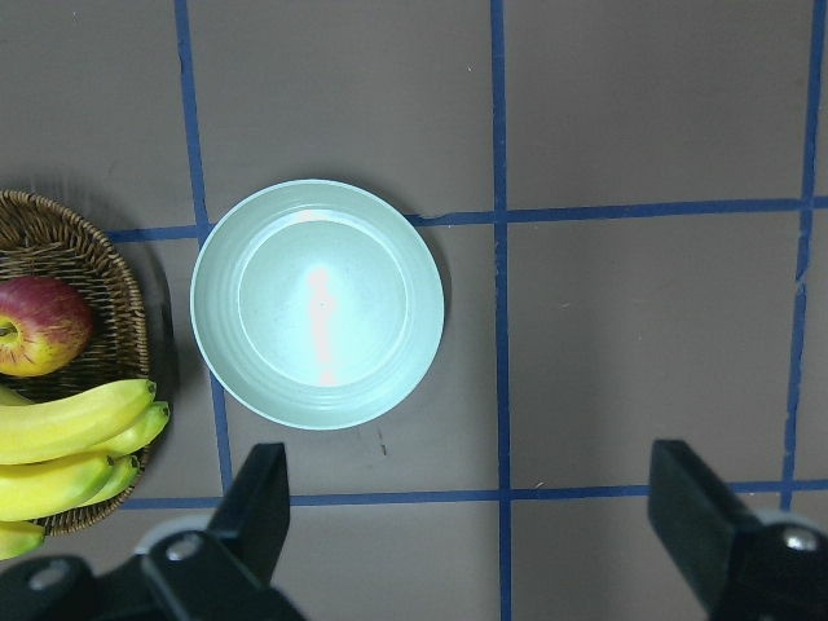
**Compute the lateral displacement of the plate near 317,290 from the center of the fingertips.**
left 10.5 centimeters

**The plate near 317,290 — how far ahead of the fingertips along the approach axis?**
roughly 32.8 centimeters

